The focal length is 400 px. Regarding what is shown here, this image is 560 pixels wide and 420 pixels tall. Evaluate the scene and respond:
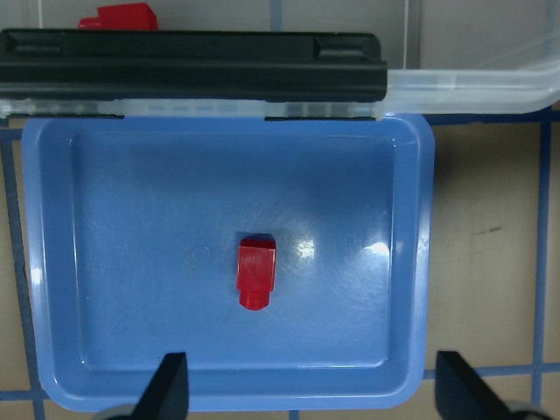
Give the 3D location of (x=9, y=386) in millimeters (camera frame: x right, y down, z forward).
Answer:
(-255, 164, 373)

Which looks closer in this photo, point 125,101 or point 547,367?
point 125,101

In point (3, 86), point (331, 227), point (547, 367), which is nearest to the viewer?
point (3, 86)

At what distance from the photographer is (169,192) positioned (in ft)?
1.164

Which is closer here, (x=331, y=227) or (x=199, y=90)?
(x=199, y=90)

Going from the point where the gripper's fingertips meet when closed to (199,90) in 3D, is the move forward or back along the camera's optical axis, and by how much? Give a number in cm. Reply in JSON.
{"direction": "forward", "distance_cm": 2.3}

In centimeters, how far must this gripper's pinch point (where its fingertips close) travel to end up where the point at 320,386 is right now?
22.7

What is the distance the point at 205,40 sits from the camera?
0.614 ft

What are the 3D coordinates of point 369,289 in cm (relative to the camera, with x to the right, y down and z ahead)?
(7.9, 7.3, 37.2)

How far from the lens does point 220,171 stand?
13.95 inches

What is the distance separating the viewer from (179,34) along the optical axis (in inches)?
7.41

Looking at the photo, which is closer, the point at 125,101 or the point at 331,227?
the point at 125,101

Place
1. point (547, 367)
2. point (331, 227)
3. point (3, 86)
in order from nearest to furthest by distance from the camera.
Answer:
point (3, 86)
point (331, 227)
point (547, 367)

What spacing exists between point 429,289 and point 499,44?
0.214 m

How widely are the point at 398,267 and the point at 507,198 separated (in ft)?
0.385

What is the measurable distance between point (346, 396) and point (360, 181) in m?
0.190

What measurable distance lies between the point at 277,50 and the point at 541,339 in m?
0.373

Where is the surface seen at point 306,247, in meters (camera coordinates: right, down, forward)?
(0.021, 0.034, 0.365)

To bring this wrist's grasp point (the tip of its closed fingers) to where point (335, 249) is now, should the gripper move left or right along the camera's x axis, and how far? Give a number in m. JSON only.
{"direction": "right", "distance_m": 0.035}

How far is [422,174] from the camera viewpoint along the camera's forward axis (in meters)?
0.333

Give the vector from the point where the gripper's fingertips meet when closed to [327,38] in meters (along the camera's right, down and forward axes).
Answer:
(0.009, -0.138, 0.028)

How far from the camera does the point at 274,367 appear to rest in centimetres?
37.7

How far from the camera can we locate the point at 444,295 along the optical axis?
1.230ft

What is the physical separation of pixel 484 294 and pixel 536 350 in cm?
7.9

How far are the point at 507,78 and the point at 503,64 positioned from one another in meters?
0.067

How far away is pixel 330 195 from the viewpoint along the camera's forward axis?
0.360 meters

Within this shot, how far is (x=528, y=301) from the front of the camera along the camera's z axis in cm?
37.9
